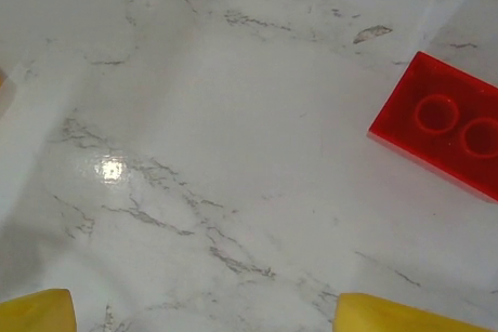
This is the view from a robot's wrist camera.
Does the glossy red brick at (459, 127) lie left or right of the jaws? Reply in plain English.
Relative to the end effector, the glossy red brick at (459, 127) falls on the right.
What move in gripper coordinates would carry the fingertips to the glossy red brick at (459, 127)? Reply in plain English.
In the end effector's own frame, reaching the glossy red brick at (459, 127) takes a move of 8.4 cm right, 2.0 cm up and 6.1 cm forward.
